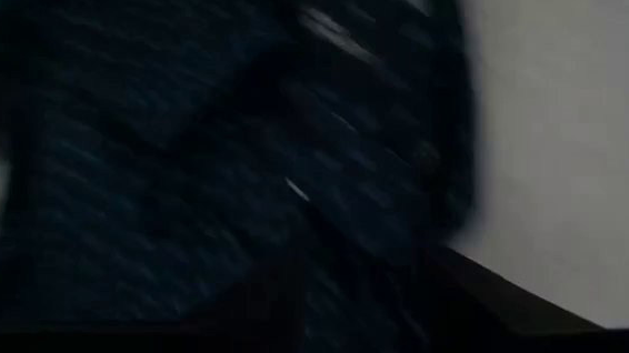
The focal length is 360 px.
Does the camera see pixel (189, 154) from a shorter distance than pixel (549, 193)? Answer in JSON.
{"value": false}
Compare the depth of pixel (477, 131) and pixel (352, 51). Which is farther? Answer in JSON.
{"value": "pixel (352, 51)"}
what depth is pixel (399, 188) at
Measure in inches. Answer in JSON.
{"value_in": 7.6}
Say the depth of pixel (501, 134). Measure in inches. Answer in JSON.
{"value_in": 6.8}
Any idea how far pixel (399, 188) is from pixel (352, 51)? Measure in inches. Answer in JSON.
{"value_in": 3.3}
